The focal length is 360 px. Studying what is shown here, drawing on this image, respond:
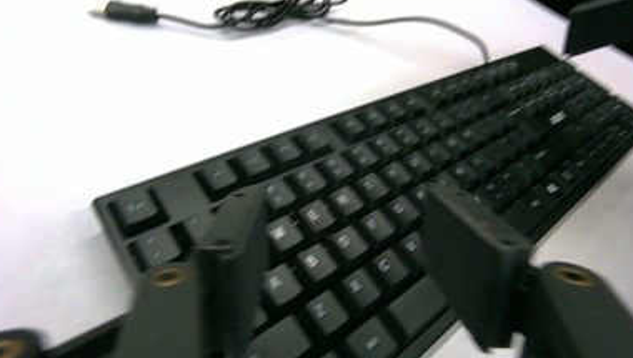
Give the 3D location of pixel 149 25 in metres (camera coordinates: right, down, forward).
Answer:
(-0.125, -0.115, 0.271)

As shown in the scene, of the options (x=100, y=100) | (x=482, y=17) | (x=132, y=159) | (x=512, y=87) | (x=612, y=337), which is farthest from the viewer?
(x=482, y=17)

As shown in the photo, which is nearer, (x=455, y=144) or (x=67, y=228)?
(x=67, y=228)

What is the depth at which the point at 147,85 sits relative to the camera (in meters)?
0.23

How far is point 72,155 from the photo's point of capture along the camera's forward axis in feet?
0.60

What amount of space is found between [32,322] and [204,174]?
0.09 metres

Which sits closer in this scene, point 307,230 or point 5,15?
point 307,230

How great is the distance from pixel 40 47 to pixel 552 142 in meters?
0.35

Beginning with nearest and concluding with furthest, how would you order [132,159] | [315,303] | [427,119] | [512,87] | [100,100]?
[315,303]
[132,159]
[100,100]
[427,119]
[512,87]

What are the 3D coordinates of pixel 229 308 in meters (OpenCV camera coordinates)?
(-0.018, 0.026, 0.072)

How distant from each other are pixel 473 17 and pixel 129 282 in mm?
456

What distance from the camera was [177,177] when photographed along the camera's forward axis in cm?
16.6

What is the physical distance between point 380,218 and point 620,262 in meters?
0.17

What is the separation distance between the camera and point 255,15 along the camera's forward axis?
0.30m

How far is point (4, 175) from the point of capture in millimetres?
167

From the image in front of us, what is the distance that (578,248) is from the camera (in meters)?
0.23

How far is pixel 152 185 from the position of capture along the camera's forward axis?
0.526 feet

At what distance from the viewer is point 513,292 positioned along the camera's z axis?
0.231ft

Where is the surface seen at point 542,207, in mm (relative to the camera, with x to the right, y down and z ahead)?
(134, 17, 213)

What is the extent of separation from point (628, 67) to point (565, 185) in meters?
0.33

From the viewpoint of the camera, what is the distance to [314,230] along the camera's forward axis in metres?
0.16

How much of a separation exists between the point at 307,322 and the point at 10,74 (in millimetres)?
219

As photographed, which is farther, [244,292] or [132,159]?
[132,159]
